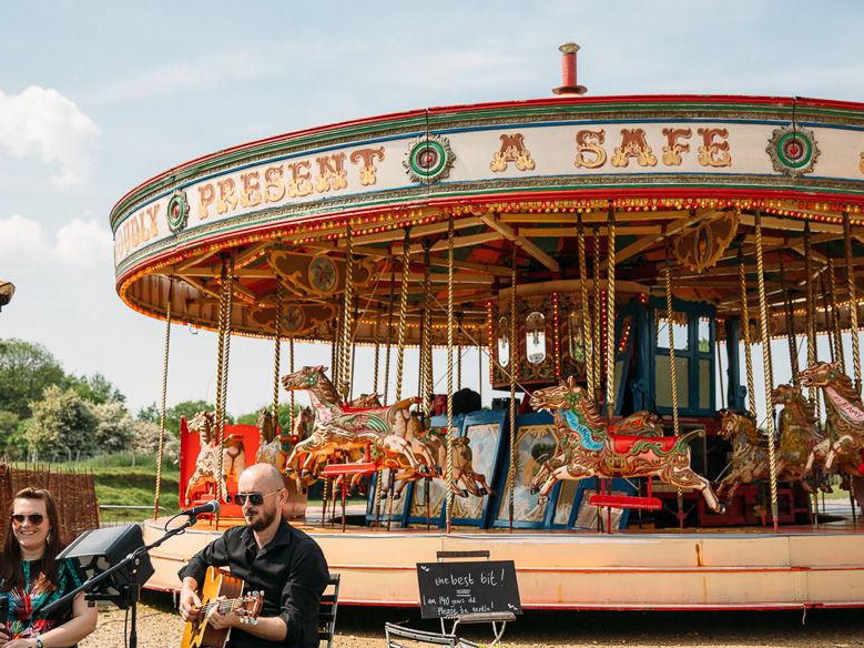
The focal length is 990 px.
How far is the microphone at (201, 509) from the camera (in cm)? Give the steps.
Opposite edges: (178, 514), (219, 501)
Physical size across the line of sight ≈ 19.5 cm
Size in pixels = √((219 - 178)² + (514 - 501)²) = 43 px
Distance from the camera = focal length · physical size / size in pixels = 990 · 19.5 / 43 = 449.0 cm
